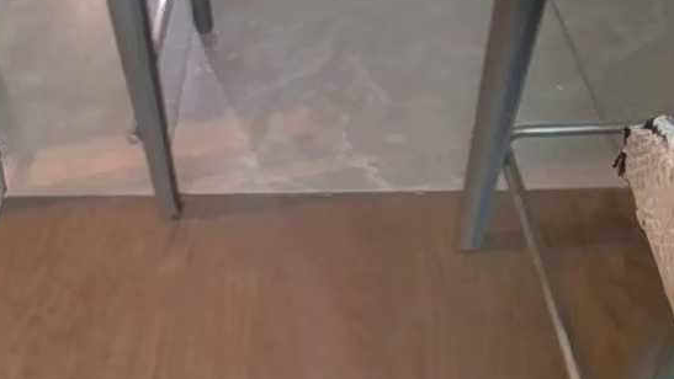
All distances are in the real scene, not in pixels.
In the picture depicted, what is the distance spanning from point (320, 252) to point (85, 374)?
0.994 feet

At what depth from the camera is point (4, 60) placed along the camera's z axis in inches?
47.80

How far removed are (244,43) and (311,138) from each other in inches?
9.90

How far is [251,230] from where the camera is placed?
972 millimetres

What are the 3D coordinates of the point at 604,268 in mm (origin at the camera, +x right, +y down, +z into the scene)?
(301, 90, 945)

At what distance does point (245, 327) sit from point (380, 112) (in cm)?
40.4

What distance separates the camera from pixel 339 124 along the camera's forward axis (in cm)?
111.9

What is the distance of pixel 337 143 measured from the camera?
3.576 feet

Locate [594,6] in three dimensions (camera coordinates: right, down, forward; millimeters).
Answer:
(408, -294, 1325)

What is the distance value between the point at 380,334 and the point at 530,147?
37.0cm

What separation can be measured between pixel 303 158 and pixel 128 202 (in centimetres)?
23.9

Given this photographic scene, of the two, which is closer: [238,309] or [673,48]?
[238,309]

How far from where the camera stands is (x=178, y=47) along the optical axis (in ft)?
4.113

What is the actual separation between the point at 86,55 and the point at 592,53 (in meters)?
0.772

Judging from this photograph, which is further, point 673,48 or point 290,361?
point 673,48

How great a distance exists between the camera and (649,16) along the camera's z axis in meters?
1.304

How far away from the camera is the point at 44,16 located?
1.302m

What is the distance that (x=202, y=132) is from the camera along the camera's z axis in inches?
43.52

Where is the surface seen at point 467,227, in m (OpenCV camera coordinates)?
(0.149, 0.043, 0.946)

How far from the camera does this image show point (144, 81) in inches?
32.94
